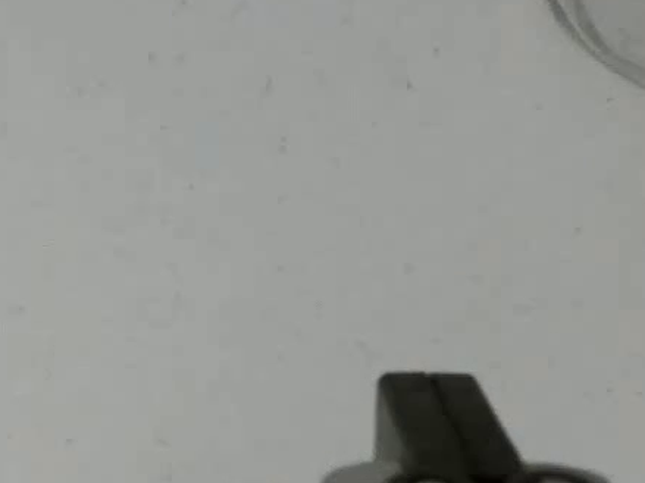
If I'm looking through this camera, how far away is pixel (275, 91)?
27 centimetres.
depth from camera for pixel (560, 121)
29 centimetres.
Pixel (416, 187) is how far from the camera?
29 centimetres.
Let me know whether pixel (573, 417) is farther from the camera than 40 centimetres.
No.
How far into the scene is pixel (394, 144), counting from the camera?
29 centimetres.
How far do you reckon pixel (416, 187) is from pixel (69, 422)?
12 centimetres.
Between pixel (275, 91) and pixel (394, 144), how far is it?
4 centimetres.
Quick one: depth of pixel (467, 195)?
30 centimetres.
